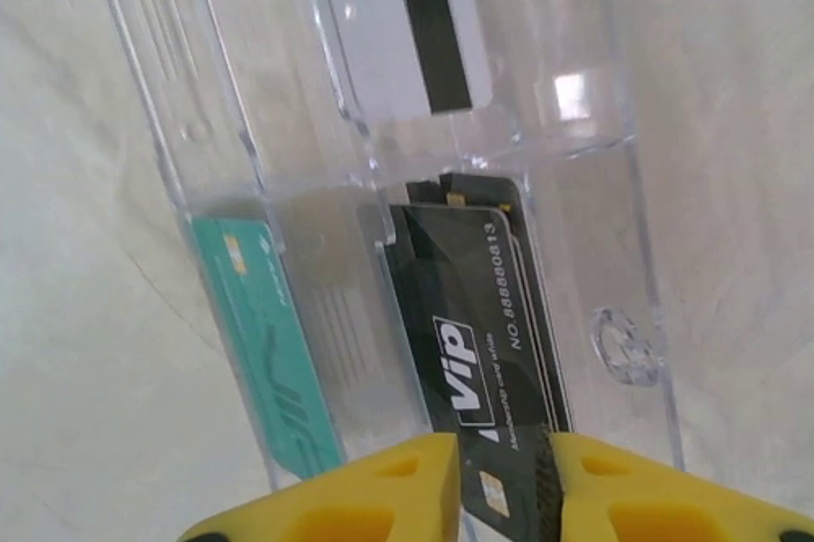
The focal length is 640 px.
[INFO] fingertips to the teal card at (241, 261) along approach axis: 8.3 cm
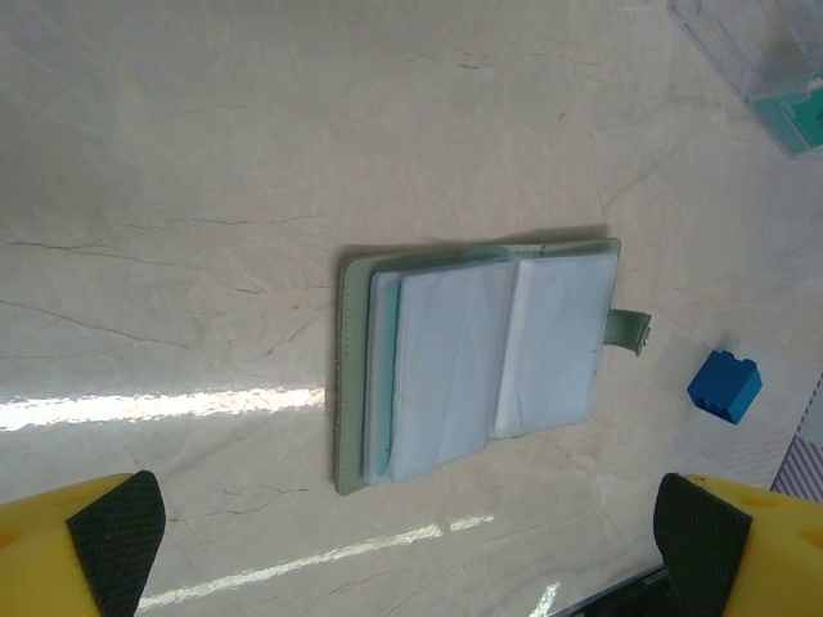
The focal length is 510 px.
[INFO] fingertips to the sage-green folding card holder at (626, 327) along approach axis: 16.6 cm
